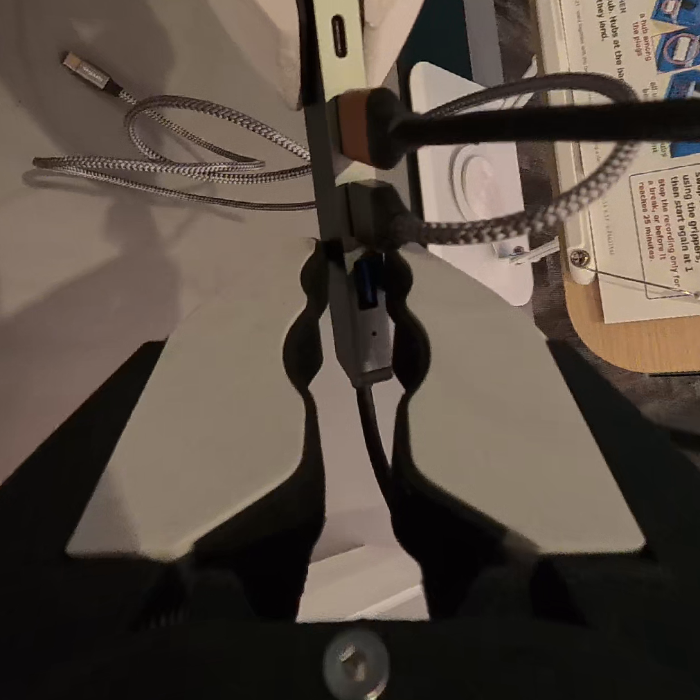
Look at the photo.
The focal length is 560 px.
Which object has the greater depth, point (391,602) or point (49,230)?
[A] point (391,602)
[B] point (49,230)
=> [A] point (391,602)
How far away does point (659,572) sit from the point where this was shot?
[A] 3.8 inches
[B] 2.5 inches
=> [B] 2.5 inches
Give the depth of point (17,532) relative to the camera.
[A] 2.8 inches
[B] 3.9 inches
=> [A] 2.8 inches
Give the depth of point (696,331) relative to the camera.
[A] 13.5 inches
[B] 80.7 inches
[C] 44.5 inches
[D] 24.5 inches
=> [A] 13.5 inches
Tell me the distance between point (49,230) and point (391,602).
[A] 2.9 inches
[B] 6.1 inches
[C] 12.9 inches
[D] 27.2 inches
=> [C] 12.9 inches
